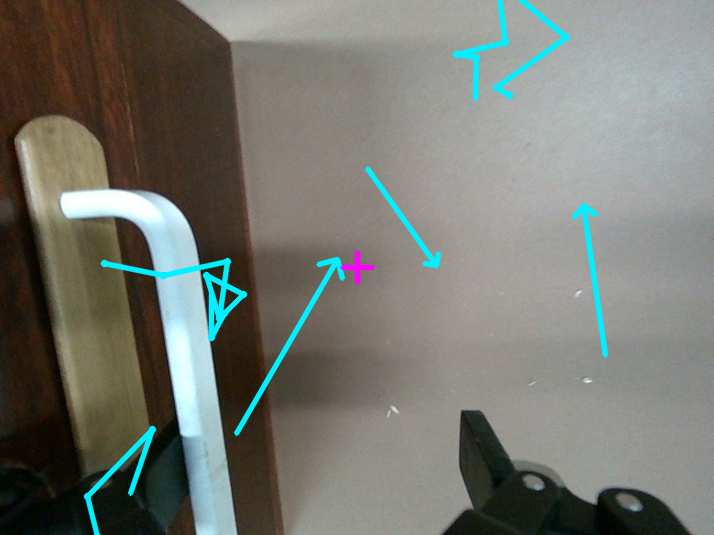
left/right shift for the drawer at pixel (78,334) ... 7.4 centimeters to the left
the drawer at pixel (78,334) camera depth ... 12.8 centimeters
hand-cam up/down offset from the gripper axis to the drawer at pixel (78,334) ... 4.6 centimeters up
